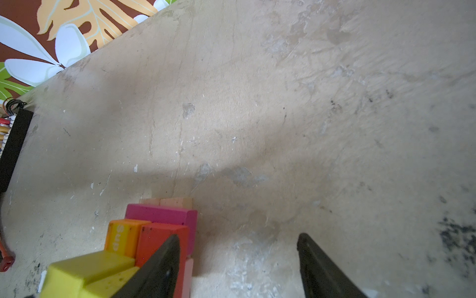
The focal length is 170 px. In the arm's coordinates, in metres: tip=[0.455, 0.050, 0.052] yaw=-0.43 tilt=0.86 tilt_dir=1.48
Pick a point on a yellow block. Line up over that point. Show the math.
Yellow block: pixel (72, 273)
Going straight down, the gripper lands at: (253, 235)
Error right in the image ≈ -0.077 m
Error up in the image ≈ -0.012 m
Image right, in the arm's axes = (cos(yaw), sin(yaw)) = (cos(-0.43), sin(-0.43)) = (0.909, -0.417)
Image up, in the arm's axes = (-sin(yaw), cos(yaw)) = (0.417, 0.909)
Move = error right × image right + error up × image up = -0.077 × (0.909, -0.417) + (-0.012) × (0.417, 0.909) = (-0.075, 0.021) m
Target = tip + move = (0.455, 0.050) + (-0.075, 0.021) = (0.380, 0.071) m
Distance to move = √((-0.075)² + 0.021²) = 0.078 m
Lined up to begin with (within 0.02 m)? 0.078 ≥ 0.02, so no
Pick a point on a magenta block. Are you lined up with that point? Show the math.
Magenta block: pixel (162, 214)
Going straight down, the gripper lands at: (253, 235)
Error right in the image ≈ -0.061 m
Error up in the image ≈ 0.014 m
Image right, in the arm's axes = (cos(yaw), sin(yaw)) = (cos(-0.43), sin(-0.43)) = (0.909, -0.417)
Image up, in the arm's axes = (-sin(yaw), cos(yaw)) = (0.417, 0.909)
Move = error right × image right + error up × image up = -0.061 × (0.909, -0.417) + 0.014 × (0.417, 0.909) = (-0.050, 0.038) m
Target = tip + move = (0.455, 0.050) + (-0.050, 0.038) = (0.405, 0.088) m
Distance to move = √((-0.050)² + 0.038²) = 0.063 m
Lined up (within 0.02 m)? 0.063 ≥ 0.02, so no
